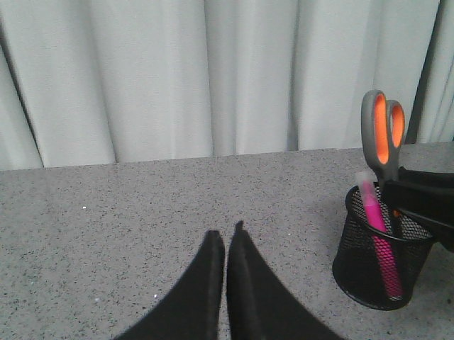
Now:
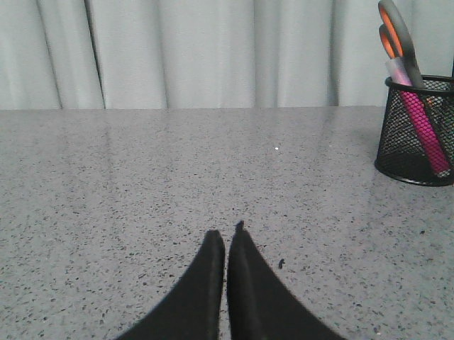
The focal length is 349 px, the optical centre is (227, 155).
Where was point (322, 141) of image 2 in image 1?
[281, 222]
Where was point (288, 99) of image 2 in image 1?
[247, 145]
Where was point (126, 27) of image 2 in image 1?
[59, 82]
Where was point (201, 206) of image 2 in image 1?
out of view
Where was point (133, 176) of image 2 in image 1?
[73, 315]
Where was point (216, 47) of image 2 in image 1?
[167, 97]
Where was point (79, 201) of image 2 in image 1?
out of view
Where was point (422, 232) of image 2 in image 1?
out of view
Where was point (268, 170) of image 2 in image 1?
hidden
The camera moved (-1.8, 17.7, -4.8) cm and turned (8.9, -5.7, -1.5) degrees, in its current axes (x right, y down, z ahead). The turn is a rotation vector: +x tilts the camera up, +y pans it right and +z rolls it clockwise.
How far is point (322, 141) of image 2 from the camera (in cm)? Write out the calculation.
Match in image 1: (281, 222)
Lens distortion: small
Corrected for the turn = (281, 222) rotated by (-8.9, 5.7, 1.5) degrees = (318, 285)
Parallax in y = 285 - 141 = 144 px
Pixels from centre = 285 - 155 = 130 px
Depth = (focal length · move down - pixels from centre · move ahead) / parallax = (349 · 17.7 - 130 · (-4.8)) / 144 = (6177.3 - (-624)) / 144 = 6801.3 / 144 = 47.2 cm
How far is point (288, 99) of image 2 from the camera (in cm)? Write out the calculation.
Match in image 1: (247, 145)
Lens distortion: small
Corrected for the turn = (247, 145) rotated by (-8.9, 5.7, 1.5) degrees = (282, 201)
Parallax in y = 201 - 99 = 102 px
Pixels from centre = 201 - 155 = 46 px
Depth = (focal length · move down - pixels from centre · move ahead) / parallax = (349 · 17.7 - 46 · (-4.8)) / 102 = (6177.3 - (-220.8)) / 102 = 6398.1 / 102 = 62.7 cm
